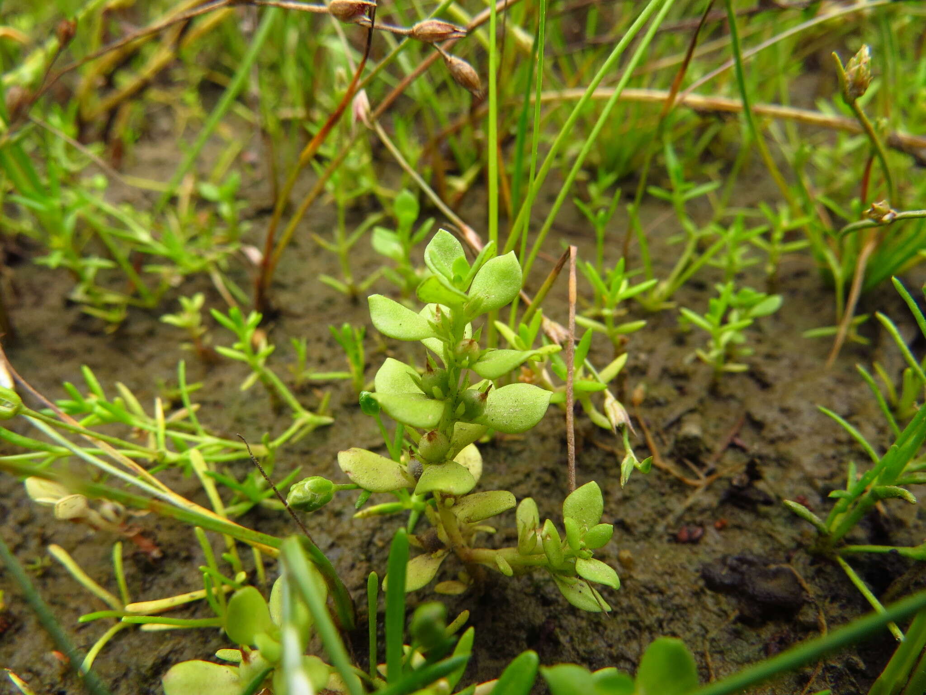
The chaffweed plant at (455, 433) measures 0.02 metres across.
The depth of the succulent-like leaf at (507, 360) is 0.05 metres.
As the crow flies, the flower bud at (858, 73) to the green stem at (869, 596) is 0.04 metres.
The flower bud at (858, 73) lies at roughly 0.06 metres from the camera.
